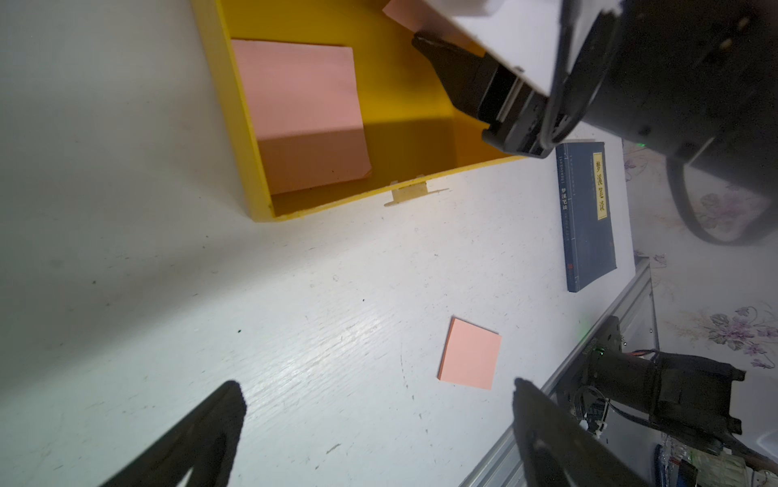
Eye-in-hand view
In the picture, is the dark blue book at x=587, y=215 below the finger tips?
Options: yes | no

no

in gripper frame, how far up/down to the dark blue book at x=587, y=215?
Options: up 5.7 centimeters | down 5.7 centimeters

down 5.7 centimeters

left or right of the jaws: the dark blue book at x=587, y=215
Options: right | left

right

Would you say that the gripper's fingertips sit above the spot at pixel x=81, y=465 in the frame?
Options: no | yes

yes

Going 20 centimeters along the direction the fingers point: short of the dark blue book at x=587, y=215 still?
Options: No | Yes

Yes

